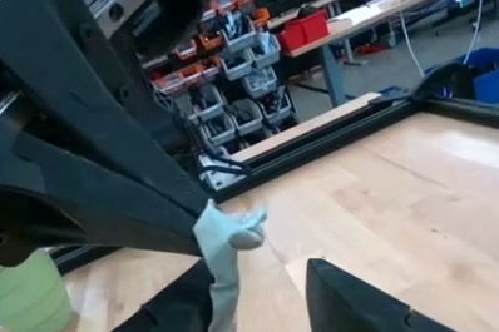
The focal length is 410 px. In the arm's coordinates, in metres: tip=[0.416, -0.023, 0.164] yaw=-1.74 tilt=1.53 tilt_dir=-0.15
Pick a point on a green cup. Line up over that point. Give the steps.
Green cup: at (19, 292)
Where the gripper would land: below the image
Gap right in the image ≈ -0.277 m
Gap up in the image ≈ 0.255 m
Image right, in the arm's axes = (cos(yaw), sin(yaw)) = (cos(-1.74), sin(-1.74)) = (-0.168, -0.986)
Image up, in the arm's axes = (-sin(yaw), cos(yaw)) = (0.986, -0.168)
Move = gap right × image right + gap up × image up = -0.277 × (-0.168, -0.986) + 0.255 × (0.986, -0.168) = (0.298, 0.230) m
Target = tip + move = (0.416, -0.023) + (0.298, 0.230) = (0.714, 0.207) m
Distance to move = √(0.298² + 0.230²) = 0.376 m
Lined up already (within 0.02 m)? 0.376 ≥ 0.02, so no
